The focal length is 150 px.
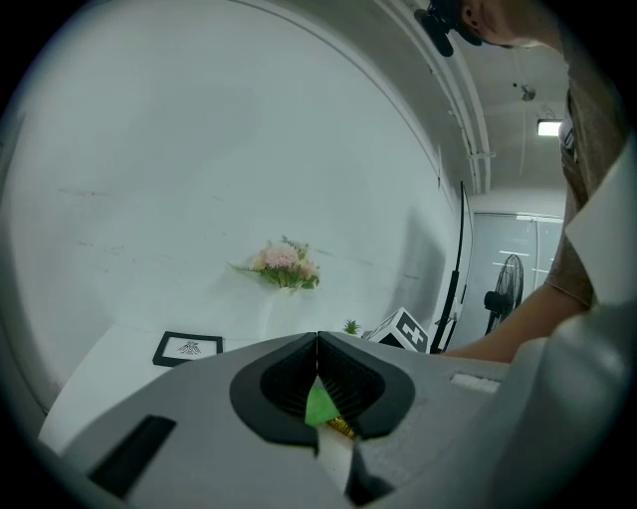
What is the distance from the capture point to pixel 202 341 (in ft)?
0.963

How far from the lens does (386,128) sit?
0.688m

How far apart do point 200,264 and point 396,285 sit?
956mm

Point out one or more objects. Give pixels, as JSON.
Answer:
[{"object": "green cloth", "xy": [319, 406]}]

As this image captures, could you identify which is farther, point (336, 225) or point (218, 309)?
point (336, 225)

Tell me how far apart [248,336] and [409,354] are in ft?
1.487

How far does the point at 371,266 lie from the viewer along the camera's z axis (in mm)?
679

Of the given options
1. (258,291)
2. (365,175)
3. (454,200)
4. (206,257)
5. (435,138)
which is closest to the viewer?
(206,257)

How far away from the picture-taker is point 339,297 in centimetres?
58.0

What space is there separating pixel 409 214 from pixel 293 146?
0.824 meters

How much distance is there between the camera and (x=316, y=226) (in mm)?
484

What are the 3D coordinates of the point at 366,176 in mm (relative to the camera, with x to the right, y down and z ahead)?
(213, -351, 608)

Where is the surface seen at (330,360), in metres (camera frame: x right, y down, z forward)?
(0.008, 0.069, 0.085)

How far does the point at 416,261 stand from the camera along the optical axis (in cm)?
100.9

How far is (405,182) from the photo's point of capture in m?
0.825

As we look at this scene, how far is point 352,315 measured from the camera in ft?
2.103

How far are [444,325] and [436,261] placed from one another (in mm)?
961

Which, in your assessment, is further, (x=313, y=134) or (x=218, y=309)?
(x=313, y=134)
